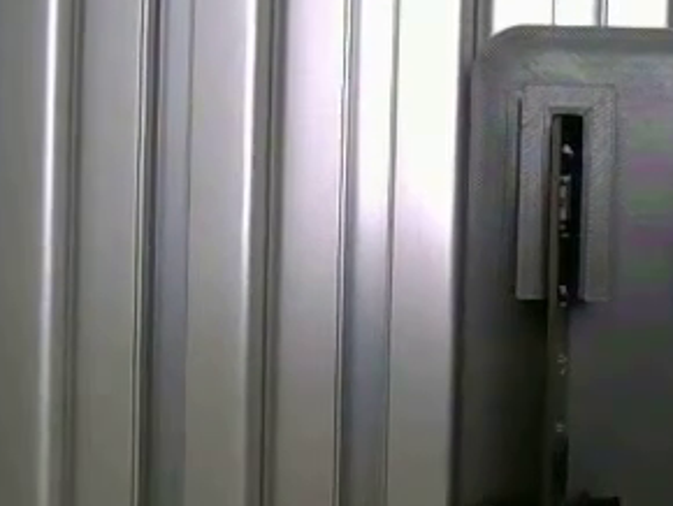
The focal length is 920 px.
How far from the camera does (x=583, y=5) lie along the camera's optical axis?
174mm

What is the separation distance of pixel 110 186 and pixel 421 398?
2.94 inches

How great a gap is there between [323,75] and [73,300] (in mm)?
67

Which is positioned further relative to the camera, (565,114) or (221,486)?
(221,486)

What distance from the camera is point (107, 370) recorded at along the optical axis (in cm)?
19.1

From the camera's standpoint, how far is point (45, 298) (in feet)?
0.63

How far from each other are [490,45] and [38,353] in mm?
109

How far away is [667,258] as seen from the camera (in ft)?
0.53

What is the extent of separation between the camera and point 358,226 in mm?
182

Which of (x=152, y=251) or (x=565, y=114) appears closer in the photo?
(x=565, y=114)

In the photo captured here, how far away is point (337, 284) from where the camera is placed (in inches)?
7.18

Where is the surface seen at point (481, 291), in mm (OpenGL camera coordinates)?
(28, -7, -173)

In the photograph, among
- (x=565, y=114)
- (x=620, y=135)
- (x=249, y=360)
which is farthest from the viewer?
(x=249, y=360)

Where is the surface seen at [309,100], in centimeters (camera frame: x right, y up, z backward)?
(-0.5, 3.0, -18.3)

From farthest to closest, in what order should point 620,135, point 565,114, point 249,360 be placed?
1. point 249,360
2. point 620,135
3. point 565,114

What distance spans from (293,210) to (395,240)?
21mm

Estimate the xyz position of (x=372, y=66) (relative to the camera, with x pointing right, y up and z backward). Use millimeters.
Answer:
(7, 37, -182)

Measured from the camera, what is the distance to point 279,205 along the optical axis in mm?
185

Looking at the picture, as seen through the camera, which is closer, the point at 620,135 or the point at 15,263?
the point at 620,135

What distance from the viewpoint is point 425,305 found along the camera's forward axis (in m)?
0.18

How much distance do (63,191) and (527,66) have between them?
9.6 centimetres

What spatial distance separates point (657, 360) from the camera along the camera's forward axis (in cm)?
16.2

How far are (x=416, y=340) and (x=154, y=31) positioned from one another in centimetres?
8.1
